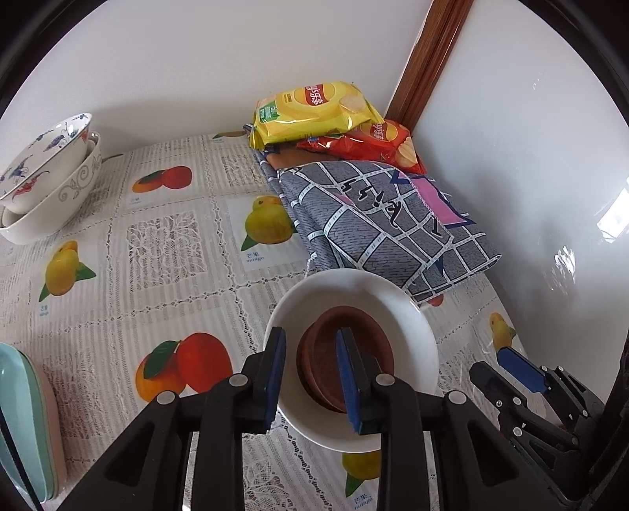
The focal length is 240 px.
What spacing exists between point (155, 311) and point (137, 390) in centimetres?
7.0

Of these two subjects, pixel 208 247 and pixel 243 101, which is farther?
pixel 243 101

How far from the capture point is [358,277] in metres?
0.172

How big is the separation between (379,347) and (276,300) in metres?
0.097

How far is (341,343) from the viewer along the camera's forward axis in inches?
4.32

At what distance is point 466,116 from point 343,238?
0.440m

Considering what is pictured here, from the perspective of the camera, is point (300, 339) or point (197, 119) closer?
point (300, 339)

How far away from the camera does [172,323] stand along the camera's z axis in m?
0.174

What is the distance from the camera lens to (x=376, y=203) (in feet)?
0.860

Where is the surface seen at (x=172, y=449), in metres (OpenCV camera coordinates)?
(-0.040, 0.051, 0.048)

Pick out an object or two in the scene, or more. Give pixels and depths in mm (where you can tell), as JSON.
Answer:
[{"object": "white bowl", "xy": [409, 315], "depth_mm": 170}, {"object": "folded grey checked cloth", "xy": [377, 224]}]

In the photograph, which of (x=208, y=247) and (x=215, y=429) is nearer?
(x=215, y=429)

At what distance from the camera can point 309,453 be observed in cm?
14.7

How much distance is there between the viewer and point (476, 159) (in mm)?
368

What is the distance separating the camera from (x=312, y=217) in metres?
0.222

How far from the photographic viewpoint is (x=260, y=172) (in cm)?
30.2

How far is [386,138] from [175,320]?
372 mm

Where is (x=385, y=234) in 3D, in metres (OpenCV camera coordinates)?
(0.063, -0.033, 0.193)
